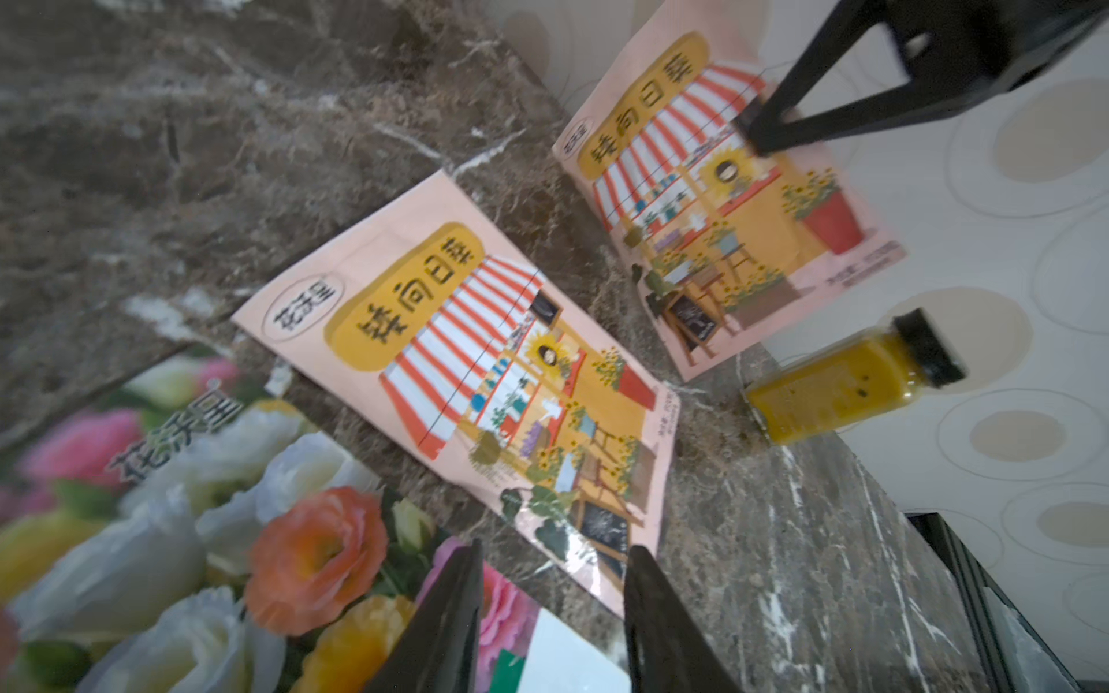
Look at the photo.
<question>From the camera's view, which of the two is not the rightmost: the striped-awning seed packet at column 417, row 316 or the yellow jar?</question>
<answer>the striped-awning seed packet</answer>
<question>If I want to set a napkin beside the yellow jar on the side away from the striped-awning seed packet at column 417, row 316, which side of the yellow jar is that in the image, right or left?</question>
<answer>right</answer>
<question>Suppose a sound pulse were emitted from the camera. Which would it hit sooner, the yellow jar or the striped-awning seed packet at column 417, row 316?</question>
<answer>the striped-awning seed packet</answer>
